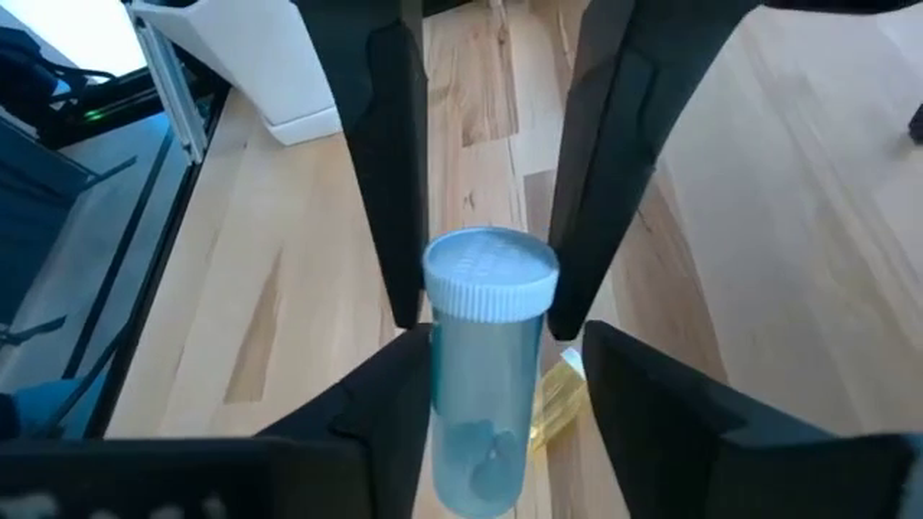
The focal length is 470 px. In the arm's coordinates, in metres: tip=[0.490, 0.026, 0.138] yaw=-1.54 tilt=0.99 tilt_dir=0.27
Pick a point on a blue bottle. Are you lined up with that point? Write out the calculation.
Blue bottle: pixel (488, 264)
Going straight down, the gripper lands at: (516, 338)
Gap right in the picture ≈ 0.002 m
Gap up in the picture ≈ 0.005 m
Picture right, in the arm's axes = (cos(yaw), sin(yaw)) = (cos(-1.54), sin(-1.54)) = (0.031, -1.000)
Picture up, in the arm's axes = (-sin(yaw), cos(yaw)) = (1.000, 0.031)
Move = gap right · picture right + gap up · picture up = 0.002 · (0.031, -1.000) + 0.005 · (1.000, 0.031) = (0.005, -0.002) m
Goal = tip + move = (0.490, 0.026) + (0.005, -0.002) = (0.495, 0.024) m
Distance to move = √(0.005² + (-0.002)²) = 0.005 m
Lined up (within 0.02 m)? 0.005 < 0.02, so yes
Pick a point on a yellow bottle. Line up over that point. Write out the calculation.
Yellow bottle: pixel (563, 395)
Going straight down, the gripper lands at: (516, 338)
Gap right in the picture ≈ -0.010 m (as if seen from straight overhead; perspective puts the point's pixel right of the landing spot)
Gap up in the picture ≈ 0.026 m (as if seen from straight overhead; perspective puts the point's pixel below the landing spot)
Picture right, in the arm's axes = (cos(yaw), sin(yaw)) = (cos(-1.54), sin(-1.54)) = (0.031, -1.000)
Picture up, in the arm's axes = (-sin(yaw), cos(yaw)) = (1.000, 0.031)
Move = gap right · picture right + gap up · picture up = -0.010 · (0.031, -1.000) + 0.026 · (1.000, 0.031) = (0.026, 0.011) m
Goal = tip + move = (0.490, 0.026) + (0.026, 0.011) = (0.516, 0.037) m
Distance to move = √(0.026² + 0.011²) = 0.028 m
Lined up before the move (within 0.02 m)? 0.028 ≥ 0.02, so no
